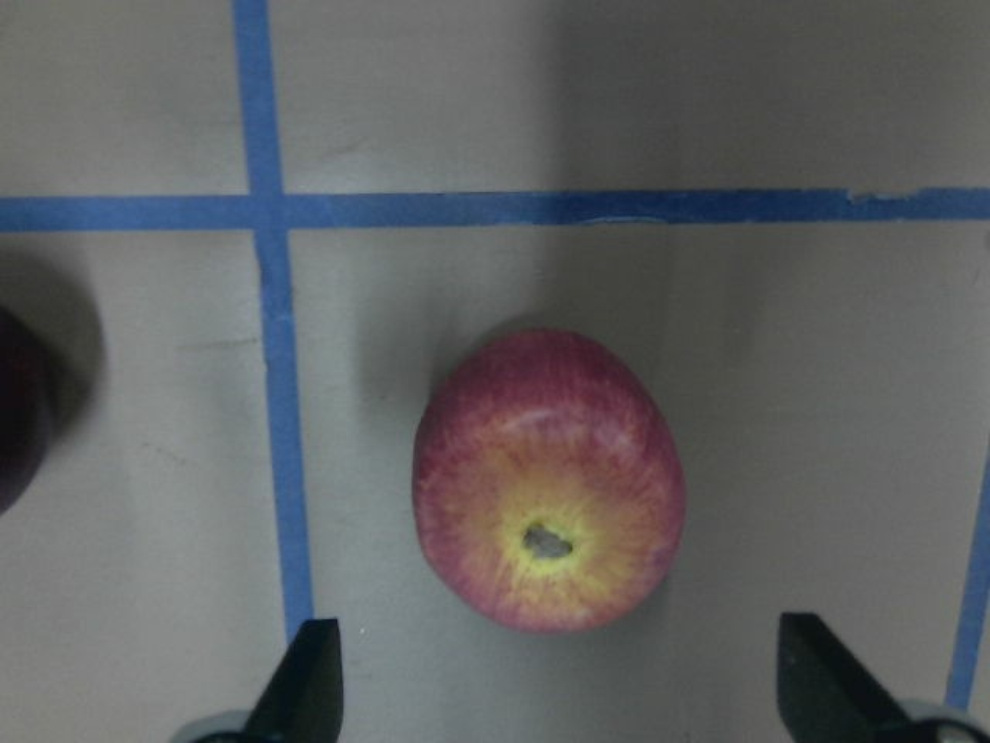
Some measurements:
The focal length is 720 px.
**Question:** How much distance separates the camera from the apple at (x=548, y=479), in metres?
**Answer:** 0.170 m or so.

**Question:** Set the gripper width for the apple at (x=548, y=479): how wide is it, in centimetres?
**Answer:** Roughly 6.8 cm.

